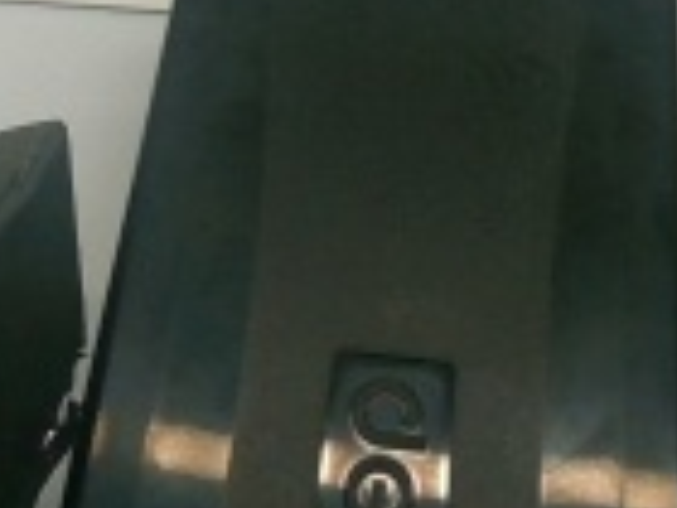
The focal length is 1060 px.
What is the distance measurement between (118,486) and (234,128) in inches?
1.35

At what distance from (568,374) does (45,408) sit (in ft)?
0.142

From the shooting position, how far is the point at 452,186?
0.095 m

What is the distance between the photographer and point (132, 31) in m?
0.139

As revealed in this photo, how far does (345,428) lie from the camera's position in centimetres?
8.6

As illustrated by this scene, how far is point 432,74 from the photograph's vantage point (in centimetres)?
10.0

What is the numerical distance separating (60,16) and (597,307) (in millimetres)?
85

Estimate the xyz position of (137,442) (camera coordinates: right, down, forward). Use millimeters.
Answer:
(-16, 15, 85)

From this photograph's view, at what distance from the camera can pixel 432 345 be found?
89 mm

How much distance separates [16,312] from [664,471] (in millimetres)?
53

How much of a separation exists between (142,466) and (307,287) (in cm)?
2.0

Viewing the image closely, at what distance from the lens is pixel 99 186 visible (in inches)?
5.15

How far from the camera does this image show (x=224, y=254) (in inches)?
3.62

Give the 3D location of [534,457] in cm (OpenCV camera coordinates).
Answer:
(1.6, 1.6, 8.5)

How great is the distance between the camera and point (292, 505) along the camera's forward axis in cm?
8.3

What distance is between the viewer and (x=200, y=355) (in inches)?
3.48

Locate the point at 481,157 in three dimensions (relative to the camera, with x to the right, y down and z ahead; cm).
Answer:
(1.3, -0.9, 9.6)

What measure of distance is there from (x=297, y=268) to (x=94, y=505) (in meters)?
0.026
